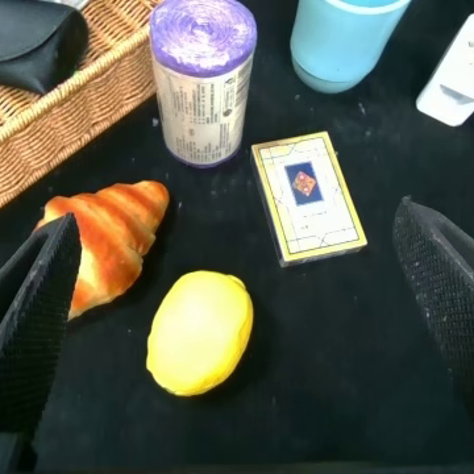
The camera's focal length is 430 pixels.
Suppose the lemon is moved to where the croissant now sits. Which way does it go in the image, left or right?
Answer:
left
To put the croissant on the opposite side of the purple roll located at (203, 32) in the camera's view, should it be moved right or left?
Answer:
right
